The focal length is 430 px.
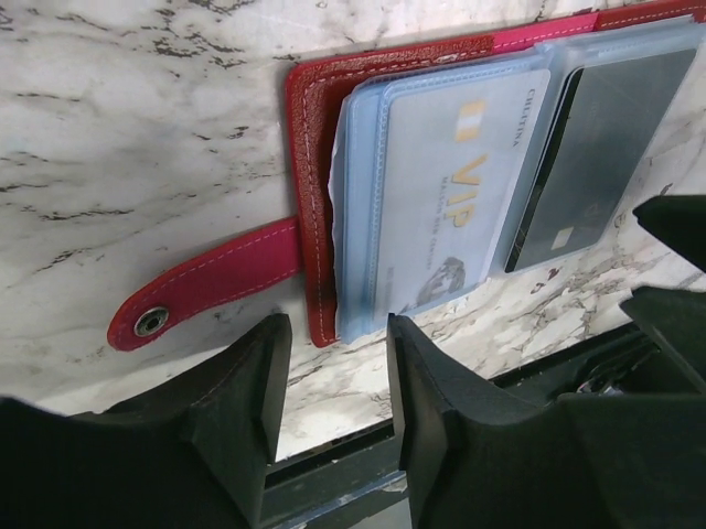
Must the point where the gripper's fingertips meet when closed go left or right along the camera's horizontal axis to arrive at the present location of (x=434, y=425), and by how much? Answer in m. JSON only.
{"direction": "right", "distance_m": 0.020}

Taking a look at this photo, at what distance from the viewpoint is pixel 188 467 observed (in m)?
0.065

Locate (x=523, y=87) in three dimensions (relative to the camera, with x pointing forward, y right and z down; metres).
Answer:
(0.120, 0.047, -0.051)

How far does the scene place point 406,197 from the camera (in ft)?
0.414

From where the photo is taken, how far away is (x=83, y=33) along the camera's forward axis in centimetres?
7.6

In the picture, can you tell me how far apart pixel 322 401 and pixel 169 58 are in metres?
0.158

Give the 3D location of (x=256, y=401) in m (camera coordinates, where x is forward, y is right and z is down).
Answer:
(0.106, -0.025, 0.032)

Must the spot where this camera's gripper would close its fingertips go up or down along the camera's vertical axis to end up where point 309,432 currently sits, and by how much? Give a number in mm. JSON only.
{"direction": "down", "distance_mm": 63}

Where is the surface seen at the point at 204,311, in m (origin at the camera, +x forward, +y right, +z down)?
(0.132, -0.046, 0.013)

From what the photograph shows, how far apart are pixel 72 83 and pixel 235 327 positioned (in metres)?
0.084

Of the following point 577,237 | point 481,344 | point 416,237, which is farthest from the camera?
point 481,344

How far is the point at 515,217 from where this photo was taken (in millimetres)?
165

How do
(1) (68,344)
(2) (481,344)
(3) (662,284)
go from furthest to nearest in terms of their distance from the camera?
(3) (662,284) → (2) (481,344) → (1) (68,344)

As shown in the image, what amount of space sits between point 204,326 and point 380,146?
0.078 meters

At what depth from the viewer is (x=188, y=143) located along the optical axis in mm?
98

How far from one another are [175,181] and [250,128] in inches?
0.85

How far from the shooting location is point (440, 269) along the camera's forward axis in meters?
0.159

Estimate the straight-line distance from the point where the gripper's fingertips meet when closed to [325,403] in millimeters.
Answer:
73

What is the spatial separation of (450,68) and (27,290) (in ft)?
0.382

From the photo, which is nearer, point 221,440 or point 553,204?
point 221,440

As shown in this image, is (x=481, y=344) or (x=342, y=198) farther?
(x=481, y=344)

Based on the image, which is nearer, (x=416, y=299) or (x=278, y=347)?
(x=278, y=347)

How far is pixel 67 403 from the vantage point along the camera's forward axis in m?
0.129

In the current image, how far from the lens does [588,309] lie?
30.2cm

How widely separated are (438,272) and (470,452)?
0.111 metres

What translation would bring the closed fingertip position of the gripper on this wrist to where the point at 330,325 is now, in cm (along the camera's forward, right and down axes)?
(0.8, -0.3, 0.1)

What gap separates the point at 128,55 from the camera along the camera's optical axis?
0.082 meters
